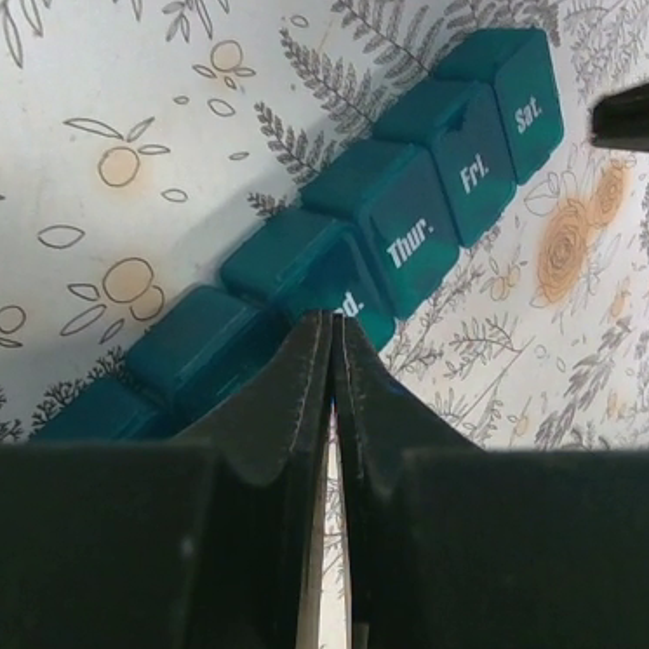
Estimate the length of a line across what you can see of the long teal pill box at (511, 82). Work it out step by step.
Actual size ≈ 4.3 cm
Edges: (472, 33), (560, 144)
Size in pixels = √((560 − 472)² + (144 − 33)²) = 142 px
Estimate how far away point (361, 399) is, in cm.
9.3
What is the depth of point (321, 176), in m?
0.164
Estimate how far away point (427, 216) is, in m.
0.171
